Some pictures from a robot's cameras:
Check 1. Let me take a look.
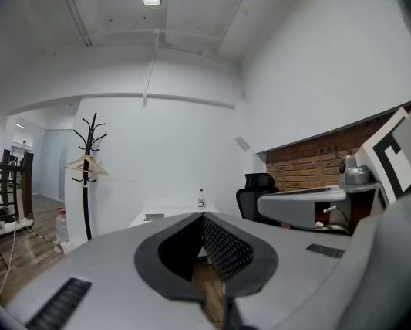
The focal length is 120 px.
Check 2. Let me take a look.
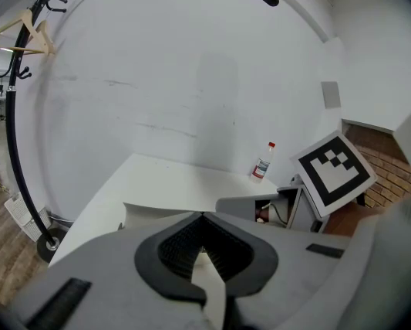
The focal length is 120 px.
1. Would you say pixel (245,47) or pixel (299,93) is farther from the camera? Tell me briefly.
For pixel (245,47) versus pixel (299,93), the deeper object is pixel (299,93).
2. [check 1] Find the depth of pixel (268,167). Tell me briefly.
The camera is separated from pixel (268,167) by 1429 mm.
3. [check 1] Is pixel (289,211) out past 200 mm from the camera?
no
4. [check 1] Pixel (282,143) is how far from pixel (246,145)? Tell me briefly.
The distance of pixel (246,145) from pixel (282,143) is about 499 mm.
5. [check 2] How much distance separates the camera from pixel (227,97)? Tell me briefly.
The estimated depth of pixel (227,97) from the camera is 493 mm.
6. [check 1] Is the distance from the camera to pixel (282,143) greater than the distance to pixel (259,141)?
no
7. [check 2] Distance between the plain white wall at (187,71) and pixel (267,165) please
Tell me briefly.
The plain white wall at (187,71) and pixel (267,165) sit about 592 mm from each other.
